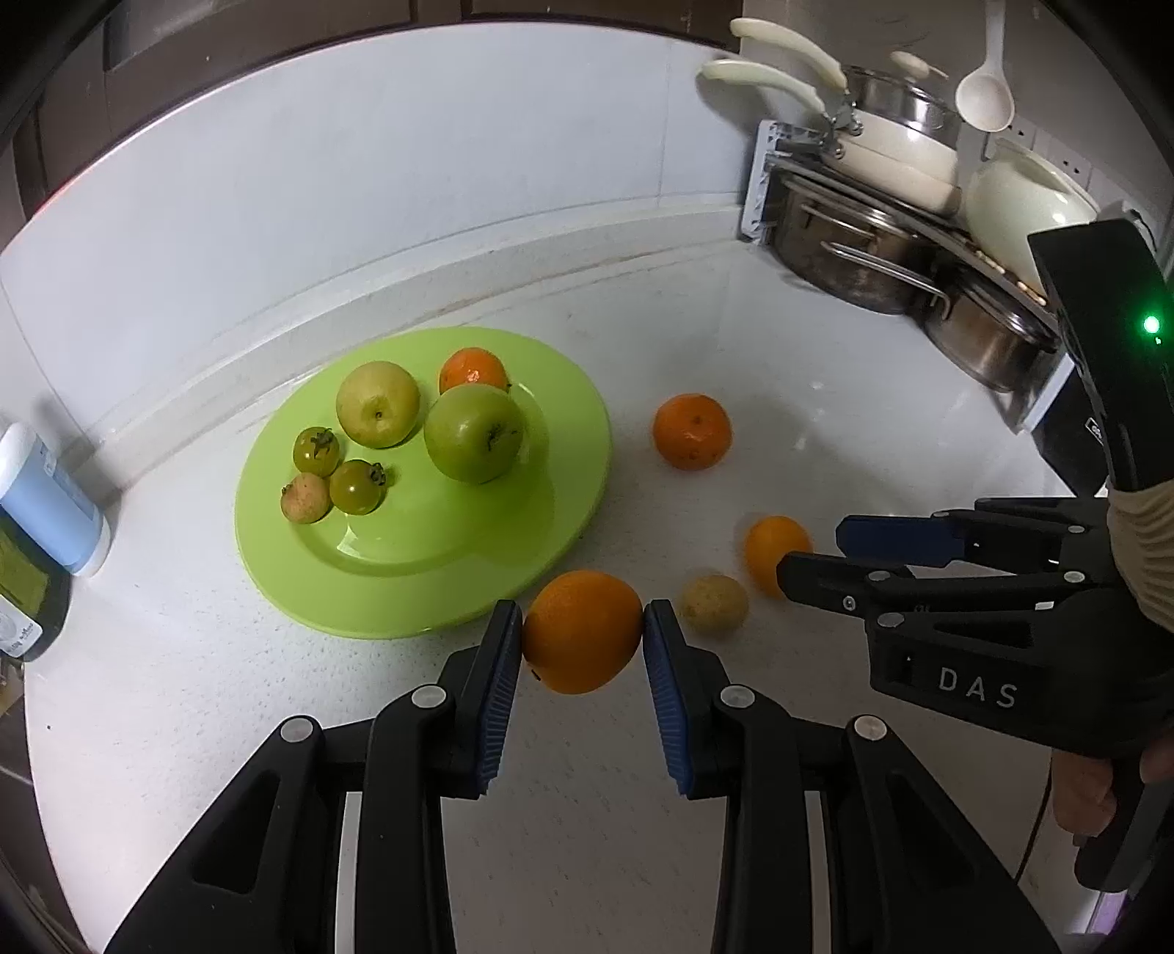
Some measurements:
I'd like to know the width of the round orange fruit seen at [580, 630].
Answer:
0.034 metres.
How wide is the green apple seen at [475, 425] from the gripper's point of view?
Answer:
0.047 metres.
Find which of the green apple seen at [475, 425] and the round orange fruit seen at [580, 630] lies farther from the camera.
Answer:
The green apple.
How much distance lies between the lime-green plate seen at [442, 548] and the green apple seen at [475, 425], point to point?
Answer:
0.060 metres.
